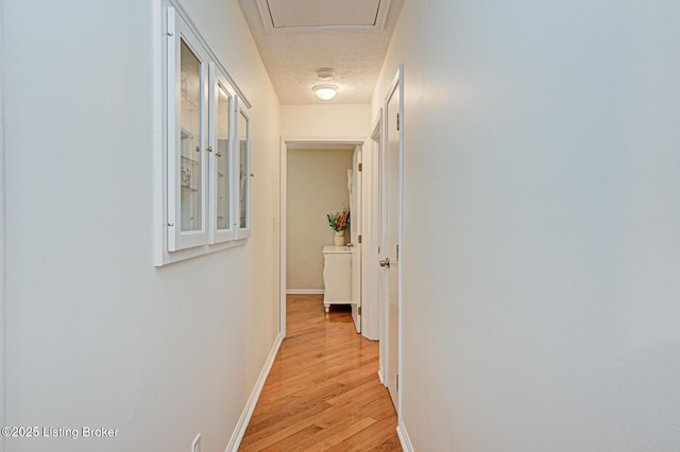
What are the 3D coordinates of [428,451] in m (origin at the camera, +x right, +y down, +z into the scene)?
(0.36, 0.92, 1.65)

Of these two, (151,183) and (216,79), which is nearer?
(151,183)

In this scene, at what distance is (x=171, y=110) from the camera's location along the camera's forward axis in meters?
1.19

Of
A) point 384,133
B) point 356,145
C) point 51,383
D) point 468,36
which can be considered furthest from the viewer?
point 356,145

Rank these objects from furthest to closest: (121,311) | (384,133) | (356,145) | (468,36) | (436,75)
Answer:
(356,145) > (384,133) > (436,75) > (468,36) > (121,311)

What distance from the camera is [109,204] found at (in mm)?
908

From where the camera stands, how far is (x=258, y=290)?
2.89m

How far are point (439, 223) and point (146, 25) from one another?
1.13 meters

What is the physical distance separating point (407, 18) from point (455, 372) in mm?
1792

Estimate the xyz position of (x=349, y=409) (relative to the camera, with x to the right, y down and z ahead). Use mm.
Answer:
(58, 1169, 2604)

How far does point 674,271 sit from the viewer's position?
496 mm

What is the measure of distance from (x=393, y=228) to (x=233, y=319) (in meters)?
1.16

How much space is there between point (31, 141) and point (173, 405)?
94 cm

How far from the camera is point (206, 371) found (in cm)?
164

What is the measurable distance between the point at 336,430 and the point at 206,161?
5.52 ft

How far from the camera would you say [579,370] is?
674mm

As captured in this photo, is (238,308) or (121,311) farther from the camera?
(238,308)

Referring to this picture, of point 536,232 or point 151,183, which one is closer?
point 536,232

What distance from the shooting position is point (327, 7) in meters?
2.34

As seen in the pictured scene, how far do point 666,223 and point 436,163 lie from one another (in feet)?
3.65

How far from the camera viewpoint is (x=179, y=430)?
4.39 feet

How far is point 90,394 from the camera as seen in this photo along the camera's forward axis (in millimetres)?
843

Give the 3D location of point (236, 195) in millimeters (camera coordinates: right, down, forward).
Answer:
(-540, -158, 2129)
